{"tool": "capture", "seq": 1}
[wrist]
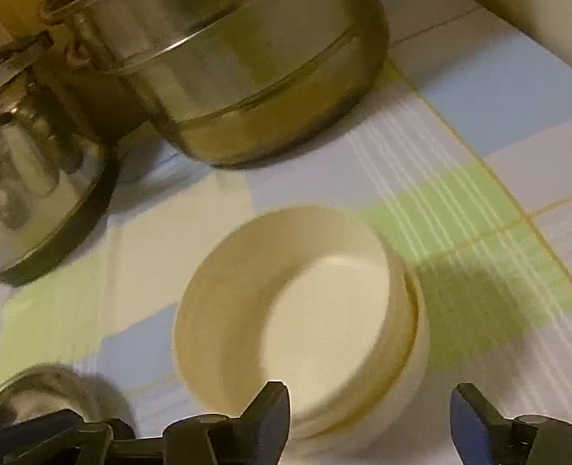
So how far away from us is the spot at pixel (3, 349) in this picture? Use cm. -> 54.5
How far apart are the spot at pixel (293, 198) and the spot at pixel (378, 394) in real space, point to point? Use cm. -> 25.6
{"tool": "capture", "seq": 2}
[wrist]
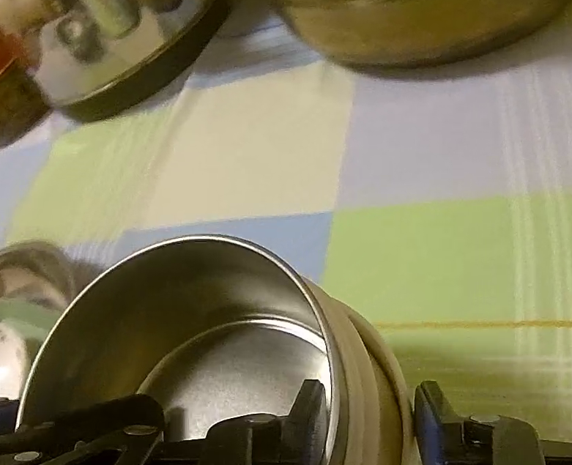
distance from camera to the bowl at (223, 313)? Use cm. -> 18.0
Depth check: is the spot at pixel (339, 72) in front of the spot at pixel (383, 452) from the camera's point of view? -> No.
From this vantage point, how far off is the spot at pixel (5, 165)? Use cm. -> 59.2
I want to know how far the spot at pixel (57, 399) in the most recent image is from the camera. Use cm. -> 16.0
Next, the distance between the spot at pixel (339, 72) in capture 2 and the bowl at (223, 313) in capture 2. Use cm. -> 26.3
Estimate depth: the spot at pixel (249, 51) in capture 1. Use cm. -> 42.4
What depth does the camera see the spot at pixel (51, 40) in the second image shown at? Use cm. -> 47.5
